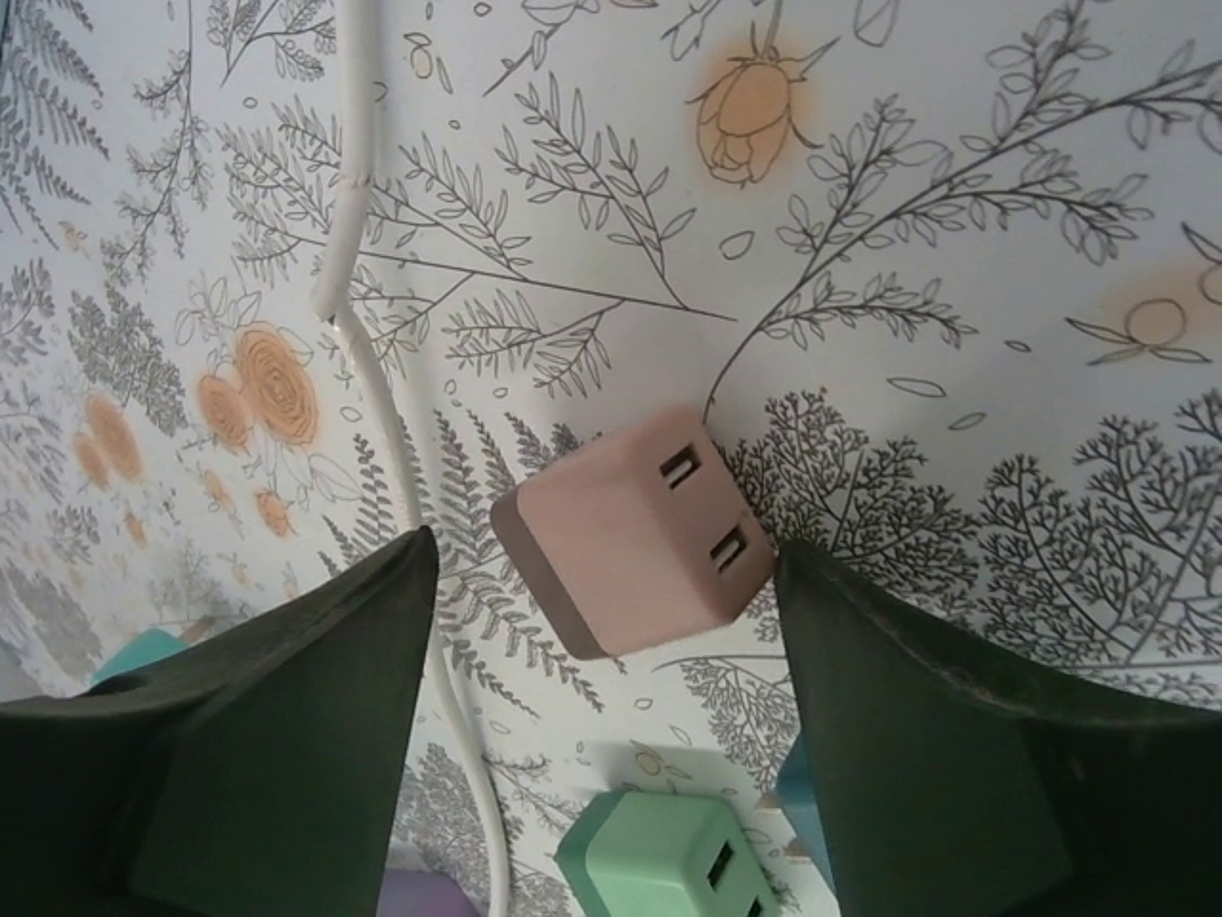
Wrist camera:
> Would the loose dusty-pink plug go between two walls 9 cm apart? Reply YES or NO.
YES.
